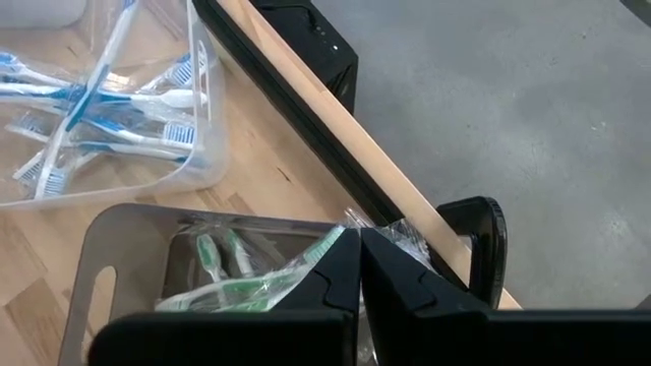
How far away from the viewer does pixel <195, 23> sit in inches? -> 9.0 in
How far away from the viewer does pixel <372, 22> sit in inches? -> 47.8 in
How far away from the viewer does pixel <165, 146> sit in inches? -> 9.2 in
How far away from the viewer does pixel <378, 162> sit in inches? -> 10.7 in
